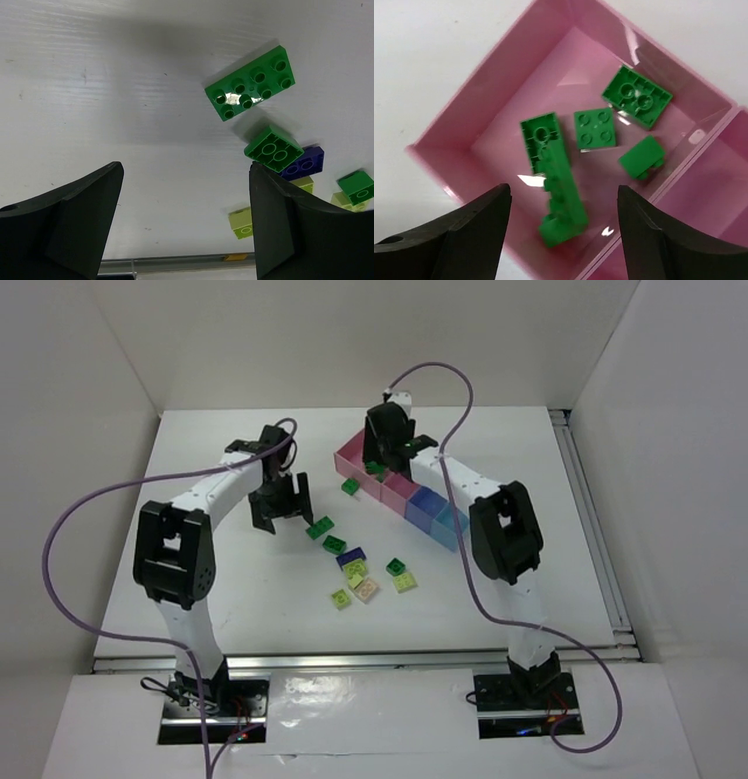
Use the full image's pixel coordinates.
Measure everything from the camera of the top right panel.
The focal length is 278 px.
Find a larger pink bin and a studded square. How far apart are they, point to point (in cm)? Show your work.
Larger pink bin: at (483, 95), depth ≈ 21.7 cm
Studded square: at (596, 128), depth ≈ 22.6 cm
Offset across the image ≈ 9.3 cm
Depth offset = 22.6 - 21.7 = 0.9 cm
Straight-line distance = √(offset across the image² + depth offset²) = √(9.3² + 0.9²) = 9.3 cm
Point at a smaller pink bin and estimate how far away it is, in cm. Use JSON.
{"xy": [735, 183], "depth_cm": 22.8}
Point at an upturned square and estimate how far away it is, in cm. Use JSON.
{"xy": [637, 95], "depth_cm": 22.6}
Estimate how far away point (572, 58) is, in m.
0.250
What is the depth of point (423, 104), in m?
0.272
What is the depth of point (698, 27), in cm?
24.1
